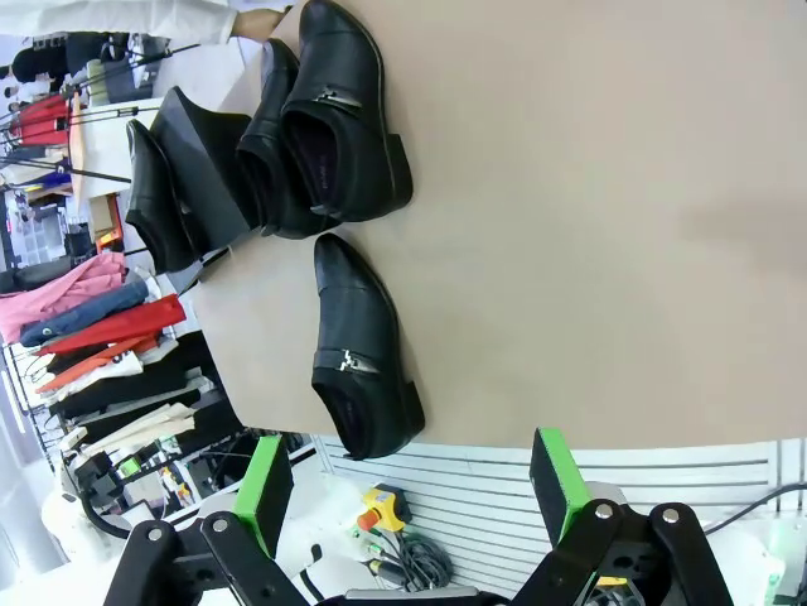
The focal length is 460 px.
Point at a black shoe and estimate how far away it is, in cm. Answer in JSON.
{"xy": [366, 392], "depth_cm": 50.2}
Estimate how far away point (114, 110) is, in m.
2.408
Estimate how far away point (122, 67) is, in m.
2.710
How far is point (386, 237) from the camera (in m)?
0.510
